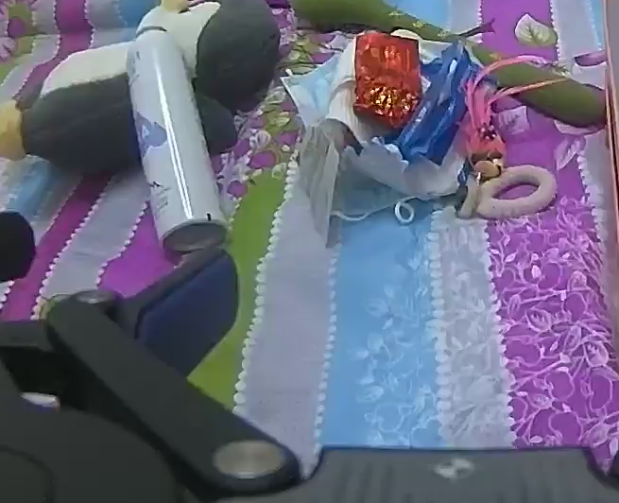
Input: Which is closer: pixel (x=337, y=308), pixel (x=58, y=8)?
Output: Pixel (x=337, y=308).
Input: What's the distance from my viewpoint to pixel (x=74, y=249) in cm?
Output: 60.7 centimeters.
Input: If you stretched a string from pixel (x=438, y=222) straight to pixel (x=74, y=249), how long would it be in cm?
Output: 32.3 centimeters.
Input: What depth does the camera see pixel (x=288, y=332) at in cm?
Output: 46.0 centimeters.
Input: From where the camera is, is pixel (x=558, y=251) the more distant one compared to pixel (x=391, y=53)? Reply YES or NO.
Output: NO.
Input: What depth would a depth sensor at the camera report for pixel (x=438, y=222) in cm?
Output: 49.8 centimeters.
